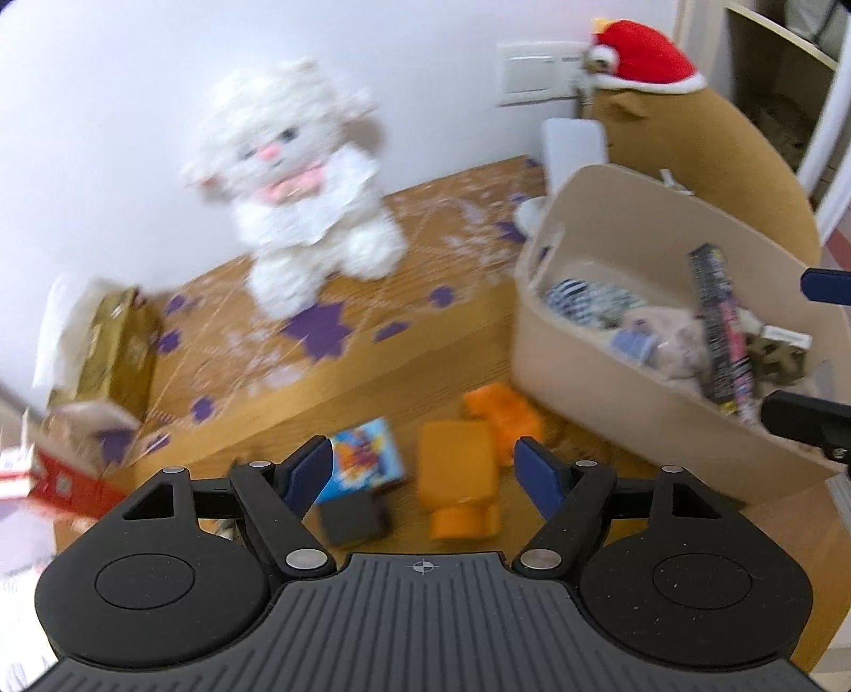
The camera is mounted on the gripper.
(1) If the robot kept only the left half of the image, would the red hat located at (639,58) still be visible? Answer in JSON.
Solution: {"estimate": "no"}
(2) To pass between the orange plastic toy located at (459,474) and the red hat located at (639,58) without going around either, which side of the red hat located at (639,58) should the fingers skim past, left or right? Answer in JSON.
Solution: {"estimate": "left"}
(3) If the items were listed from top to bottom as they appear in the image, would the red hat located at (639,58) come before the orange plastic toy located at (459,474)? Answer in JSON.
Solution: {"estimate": "yes"}
